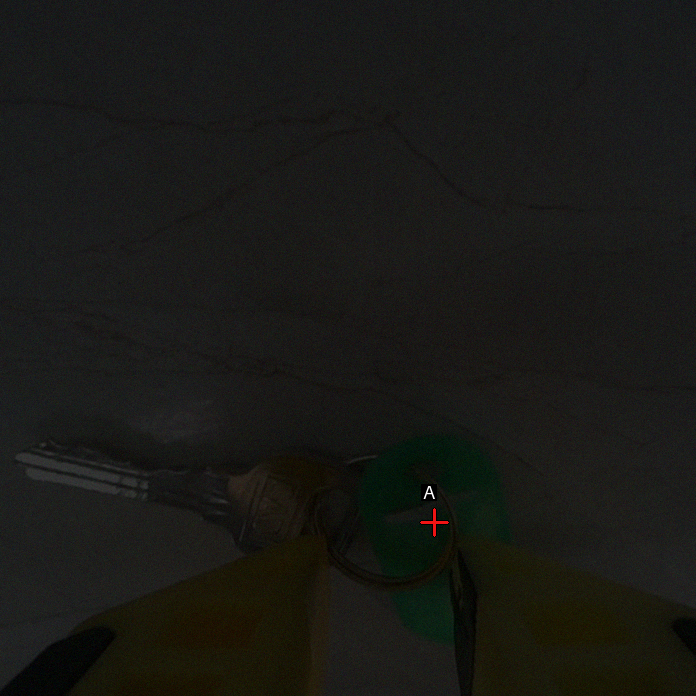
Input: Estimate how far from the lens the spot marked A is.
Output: ~8.7 cm.
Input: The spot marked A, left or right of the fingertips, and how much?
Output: 0.7 cm right.
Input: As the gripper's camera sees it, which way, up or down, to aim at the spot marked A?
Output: Up.
